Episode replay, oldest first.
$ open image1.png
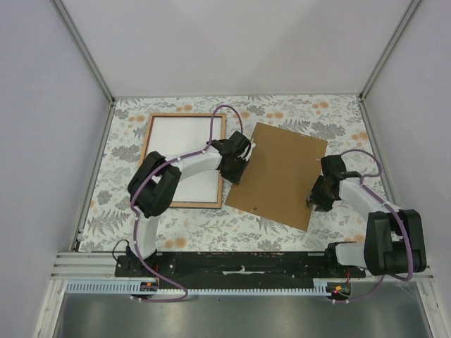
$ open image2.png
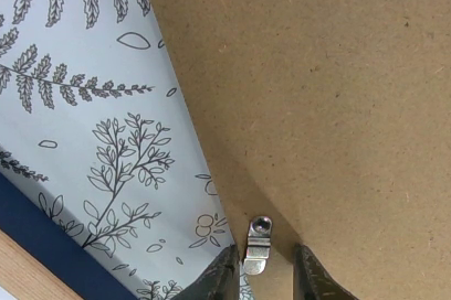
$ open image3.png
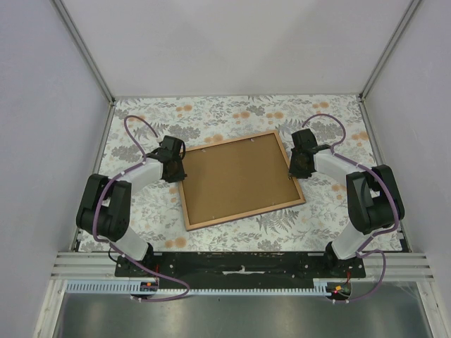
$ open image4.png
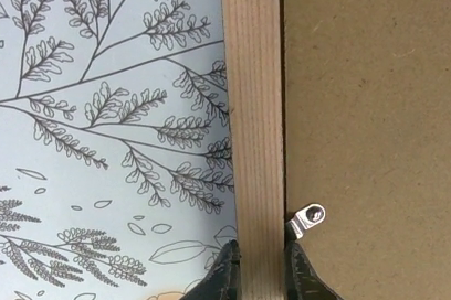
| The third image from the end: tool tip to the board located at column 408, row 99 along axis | 2 cm. |
